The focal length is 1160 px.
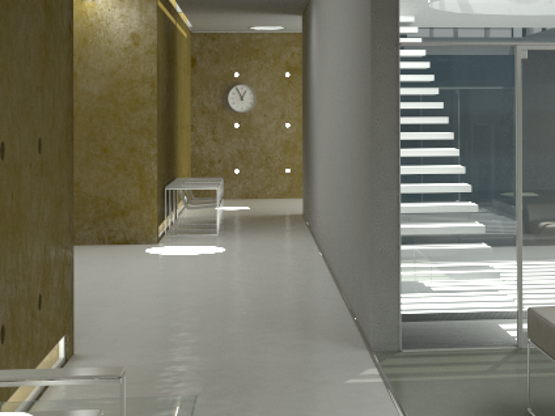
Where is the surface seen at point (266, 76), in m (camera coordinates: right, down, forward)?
(-0.22, -2.59, 22.88)

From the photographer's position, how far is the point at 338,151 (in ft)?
36.4

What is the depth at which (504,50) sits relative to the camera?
25.9 ft

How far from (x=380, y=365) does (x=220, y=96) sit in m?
15.7

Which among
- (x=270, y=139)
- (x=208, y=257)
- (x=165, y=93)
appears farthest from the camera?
(x=270, y=139)

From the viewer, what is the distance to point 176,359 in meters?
7.97

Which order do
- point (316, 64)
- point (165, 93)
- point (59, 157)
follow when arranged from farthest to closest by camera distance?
point (165, 93)
point (316, 64)
point (59, 157)

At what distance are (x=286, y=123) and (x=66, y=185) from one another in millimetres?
15308

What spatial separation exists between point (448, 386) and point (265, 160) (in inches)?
639

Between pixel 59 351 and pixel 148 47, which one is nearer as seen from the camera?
pixel 59 351

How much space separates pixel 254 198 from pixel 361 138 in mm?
14482

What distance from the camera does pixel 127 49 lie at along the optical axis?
14.9 meters

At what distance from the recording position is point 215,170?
906 inches

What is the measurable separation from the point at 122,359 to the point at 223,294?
2788mm

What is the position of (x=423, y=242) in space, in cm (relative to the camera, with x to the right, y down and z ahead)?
(101, 24, 800)

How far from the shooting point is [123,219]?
1509 cm

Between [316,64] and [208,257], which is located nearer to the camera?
[208,257]

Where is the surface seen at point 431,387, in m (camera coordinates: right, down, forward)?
(0.91, 1.06, 6.95)

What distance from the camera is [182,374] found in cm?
749

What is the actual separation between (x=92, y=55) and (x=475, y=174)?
8.07 m

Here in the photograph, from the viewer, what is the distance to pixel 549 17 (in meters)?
7.89

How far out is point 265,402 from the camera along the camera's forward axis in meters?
6.72

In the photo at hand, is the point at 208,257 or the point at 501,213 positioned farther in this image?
the point at 208,257
